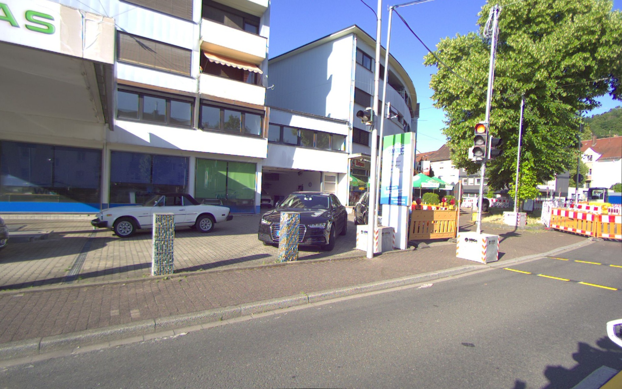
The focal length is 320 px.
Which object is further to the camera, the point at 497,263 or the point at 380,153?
the point at 380,153

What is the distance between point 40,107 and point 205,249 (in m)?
9.22

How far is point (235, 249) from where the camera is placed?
297 inches

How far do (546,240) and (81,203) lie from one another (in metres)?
18.7

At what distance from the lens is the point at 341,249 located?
26.4ft

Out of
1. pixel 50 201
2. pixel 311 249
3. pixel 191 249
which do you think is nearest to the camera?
pixel 191 249

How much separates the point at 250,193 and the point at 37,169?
9.30 metres

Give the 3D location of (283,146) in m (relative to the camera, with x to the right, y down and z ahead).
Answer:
(-1.80, -2.87, 19.06)

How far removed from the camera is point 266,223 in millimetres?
7679

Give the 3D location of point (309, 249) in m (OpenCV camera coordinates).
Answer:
(-0.10, 1.25, 7.85)

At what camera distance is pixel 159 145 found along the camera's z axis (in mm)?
15107

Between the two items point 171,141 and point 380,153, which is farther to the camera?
point 171,141

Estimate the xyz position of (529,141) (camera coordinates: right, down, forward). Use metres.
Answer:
(10.74, -2.63, 15.87)

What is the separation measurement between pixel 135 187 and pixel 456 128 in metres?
16.4

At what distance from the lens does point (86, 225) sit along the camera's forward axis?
36.4ft

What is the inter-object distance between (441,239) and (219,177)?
11.6 meters

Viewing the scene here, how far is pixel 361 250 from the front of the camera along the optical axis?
7984 millimetres

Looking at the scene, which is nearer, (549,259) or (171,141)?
(549,259)

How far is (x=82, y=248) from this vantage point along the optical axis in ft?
23.9

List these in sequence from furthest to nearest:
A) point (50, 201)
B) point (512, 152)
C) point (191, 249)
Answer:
point (512, 152) → point (50, 201) → point (191, 249)

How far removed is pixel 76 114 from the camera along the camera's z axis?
12358 millimetres

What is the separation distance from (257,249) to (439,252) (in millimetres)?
4656

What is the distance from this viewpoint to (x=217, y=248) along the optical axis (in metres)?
7.56
